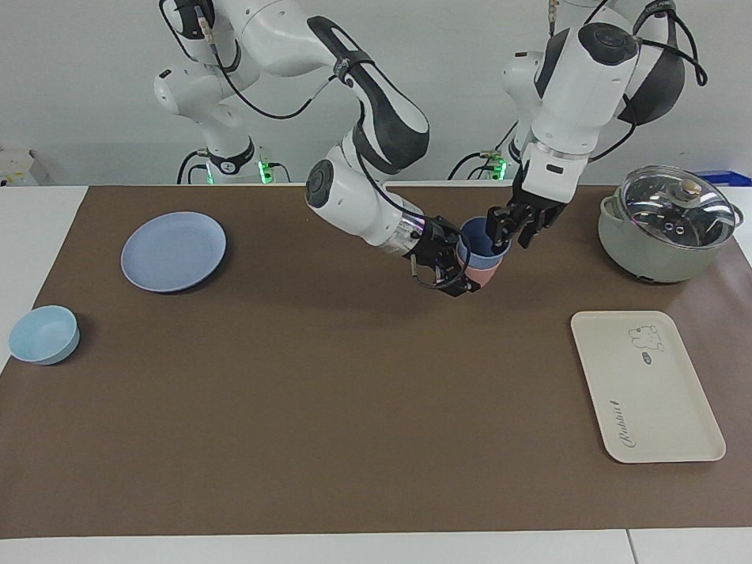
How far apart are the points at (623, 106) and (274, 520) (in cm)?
80.6
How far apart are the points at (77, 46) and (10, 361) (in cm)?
111.6
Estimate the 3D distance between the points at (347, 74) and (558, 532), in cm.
78.4
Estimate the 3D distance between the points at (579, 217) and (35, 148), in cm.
195.4
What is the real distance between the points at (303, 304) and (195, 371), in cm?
24.9
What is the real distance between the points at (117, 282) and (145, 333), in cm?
15.7
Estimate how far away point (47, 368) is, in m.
0.934
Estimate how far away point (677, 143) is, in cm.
199.4
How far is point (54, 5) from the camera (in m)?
1.434
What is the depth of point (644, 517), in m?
0.802
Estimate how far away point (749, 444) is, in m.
0.878
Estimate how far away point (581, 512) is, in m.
0.803
